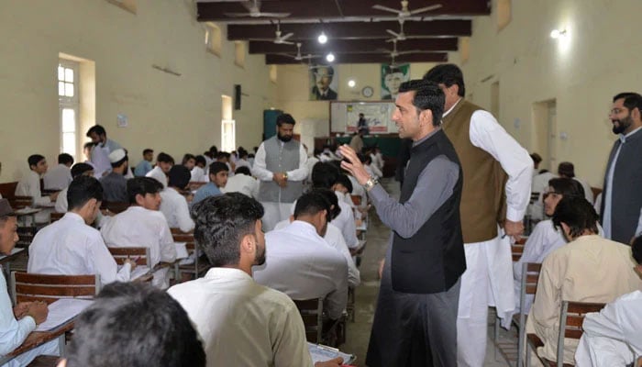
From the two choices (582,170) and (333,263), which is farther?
(582,170)

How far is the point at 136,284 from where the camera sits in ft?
2.67

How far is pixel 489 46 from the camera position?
13.2m

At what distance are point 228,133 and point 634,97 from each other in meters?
13.6

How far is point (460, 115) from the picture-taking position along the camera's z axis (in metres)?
2.62

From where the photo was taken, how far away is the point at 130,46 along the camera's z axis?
1004 centimetres

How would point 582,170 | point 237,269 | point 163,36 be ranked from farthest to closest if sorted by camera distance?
point 163,36, point 582,170, point 237,269

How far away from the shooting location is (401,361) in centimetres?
224

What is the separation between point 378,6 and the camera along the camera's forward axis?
37.0ft

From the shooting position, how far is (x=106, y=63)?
9.30m

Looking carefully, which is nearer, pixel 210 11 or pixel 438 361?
pixel 438 361

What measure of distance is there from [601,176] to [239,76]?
40.0 ft

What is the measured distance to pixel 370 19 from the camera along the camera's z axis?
48.0 feet

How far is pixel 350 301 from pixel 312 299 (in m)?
1.71

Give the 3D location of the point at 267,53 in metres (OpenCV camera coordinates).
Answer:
(-1.69, -4.08, 18.12)

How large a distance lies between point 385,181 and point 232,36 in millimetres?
6567

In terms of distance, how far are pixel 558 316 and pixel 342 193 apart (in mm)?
2825

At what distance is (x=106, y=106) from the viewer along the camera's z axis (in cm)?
926

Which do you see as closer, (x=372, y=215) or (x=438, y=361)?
(x=438, y=361)

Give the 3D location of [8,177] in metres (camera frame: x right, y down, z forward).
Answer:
(-3.88, -0.07, 7.16)

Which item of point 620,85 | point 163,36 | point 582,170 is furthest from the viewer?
point 163,36

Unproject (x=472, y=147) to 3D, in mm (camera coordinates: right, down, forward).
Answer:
(686, -164, 2605)

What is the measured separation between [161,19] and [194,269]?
807 centimetres
